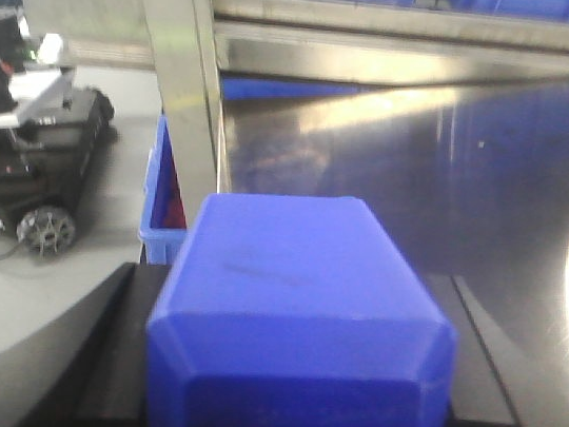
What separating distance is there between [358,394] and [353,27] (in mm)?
556

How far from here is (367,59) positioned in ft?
1.84

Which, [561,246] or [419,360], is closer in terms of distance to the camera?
[419,360]

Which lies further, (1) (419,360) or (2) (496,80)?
(2) (496,80)

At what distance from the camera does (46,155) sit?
1.41 metres

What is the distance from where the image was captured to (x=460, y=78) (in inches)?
23.23

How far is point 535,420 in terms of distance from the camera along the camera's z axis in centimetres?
7.0

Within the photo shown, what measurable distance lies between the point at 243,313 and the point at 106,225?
4.742ft

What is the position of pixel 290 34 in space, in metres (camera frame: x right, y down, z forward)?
(0.006, -0.189, 0.544)

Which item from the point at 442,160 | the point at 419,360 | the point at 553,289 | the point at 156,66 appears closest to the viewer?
the point at 419,360

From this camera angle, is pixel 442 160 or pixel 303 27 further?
pixel 303 27

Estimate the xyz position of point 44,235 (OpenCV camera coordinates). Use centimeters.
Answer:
(-59.7, 5.4, 130.3)

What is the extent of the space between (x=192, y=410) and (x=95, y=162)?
163.8 centimetres

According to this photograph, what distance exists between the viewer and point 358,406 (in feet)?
0.23

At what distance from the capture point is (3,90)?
112.3cm

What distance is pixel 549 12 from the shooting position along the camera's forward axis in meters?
0.61

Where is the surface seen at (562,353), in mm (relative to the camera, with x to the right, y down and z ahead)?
(176, 89, 338)

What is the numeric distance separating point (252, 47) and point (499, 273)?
0.32 meters

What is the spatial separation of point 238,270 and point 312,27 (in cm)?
52.6

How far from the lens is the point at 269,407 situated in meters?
0.07

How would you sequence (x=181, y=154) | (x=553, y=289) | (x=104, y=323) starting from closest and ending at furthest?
(x=104, y=323)
(x=553, y=289)
(x=181, y=154)

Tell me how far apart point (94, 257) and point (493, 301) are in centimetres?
118.3

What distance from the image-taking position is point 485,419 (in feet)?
0.23
